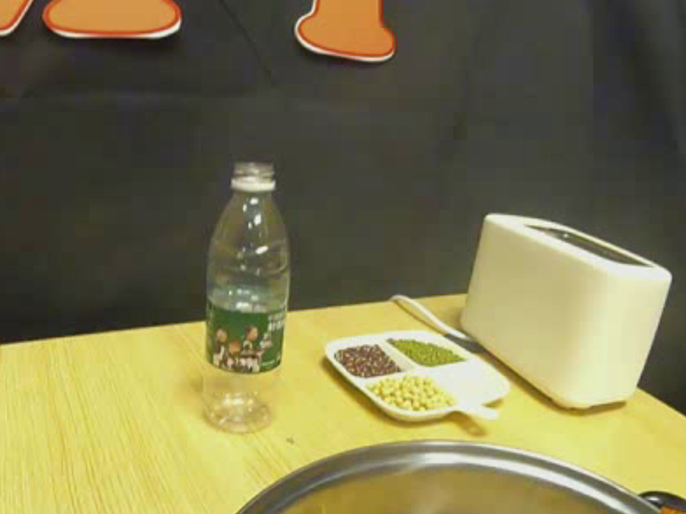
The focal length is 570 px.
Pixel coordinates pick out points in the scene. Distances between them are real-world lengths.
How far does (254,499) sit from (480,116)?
30.98 inches

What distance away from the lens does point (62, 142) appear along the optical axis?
1.799ft

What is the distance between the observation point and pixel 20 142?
1.708ft

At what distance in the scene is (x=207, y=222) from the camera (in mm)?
675

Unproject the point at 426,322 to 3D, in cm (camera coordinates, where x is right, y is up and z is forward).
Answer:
(10.8, -9.1, 70.9)

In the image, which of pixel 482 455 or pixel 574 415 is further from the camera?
pixel 574 415

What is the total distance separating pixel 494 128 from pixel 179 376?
680 millimetres

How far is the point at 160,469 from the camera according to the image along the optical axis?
35.3 cm

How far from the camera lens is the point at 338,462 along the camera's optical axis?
28.1 cm

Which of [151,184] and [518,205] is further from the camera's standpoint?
[518,205]

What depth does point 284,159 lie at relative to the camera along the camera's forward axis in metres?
0.712

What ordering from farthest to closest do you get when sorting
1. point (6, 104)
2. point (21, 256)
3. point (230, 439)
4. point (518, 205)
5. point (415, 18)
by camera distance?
point (518, 205)
point (415, 18)
point (21, 256)
point (6, 104)
point (230, 439)

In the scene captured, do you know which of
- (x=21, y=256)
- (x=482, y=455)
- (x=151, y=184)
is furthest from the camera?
(x=151, y=184)

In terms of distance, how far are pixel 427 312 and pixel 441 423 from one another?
26.0cm

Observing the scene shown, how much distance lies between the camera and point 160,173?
0.625 m

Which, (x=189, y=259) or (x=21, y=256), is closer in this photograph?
(x=21, y=256)

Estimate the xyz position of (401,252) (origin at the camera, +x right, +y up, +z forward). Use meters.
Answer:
(0.091, 0.009, 0.860)

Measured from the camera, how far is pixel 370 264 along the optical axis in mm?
831

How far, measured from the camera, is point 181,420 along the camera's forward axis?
1.385 feet

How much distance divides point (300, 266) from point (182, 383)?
0.314m

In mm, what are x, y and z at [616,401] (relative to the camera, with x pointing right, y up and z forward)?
(307, -154, 540)

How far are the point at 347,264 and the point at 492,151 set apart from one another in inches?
13.44

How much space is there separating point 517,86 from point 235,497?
850 millimetres
